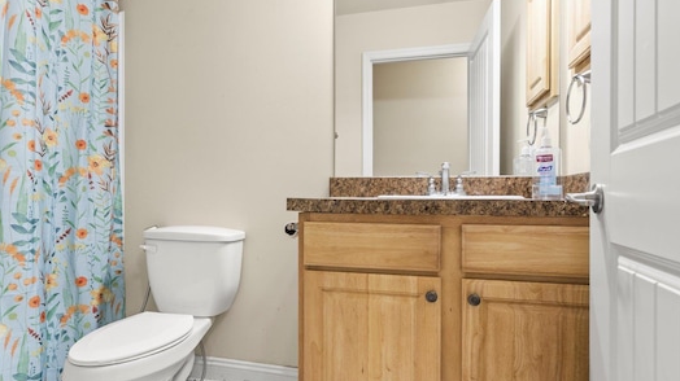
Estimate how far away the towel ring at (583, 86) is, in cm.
121.5
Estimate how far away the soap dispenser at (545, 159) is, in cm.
125.5
